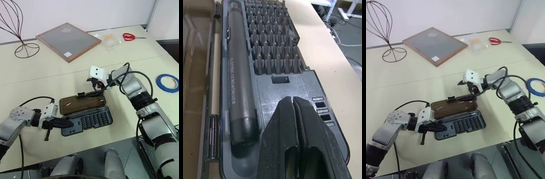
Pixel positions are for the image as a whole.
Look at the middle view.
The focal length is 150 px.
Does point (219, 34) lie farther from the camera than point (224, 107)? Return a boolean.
True

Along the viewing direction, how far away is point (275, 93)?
Its depth is about 0.113 meters.

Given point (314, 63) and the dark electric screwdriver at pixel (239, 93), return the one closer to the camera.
It's the dark electric screwdriver at pixel (239, 93).

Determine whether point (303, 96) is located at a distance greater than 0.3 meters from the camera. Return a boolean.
False

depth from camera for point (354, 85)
0.149 meters or so.

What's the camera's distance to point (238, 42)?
Approximately 0.130 meters.

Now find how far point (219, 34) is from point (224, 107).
I get 0.091 meters.

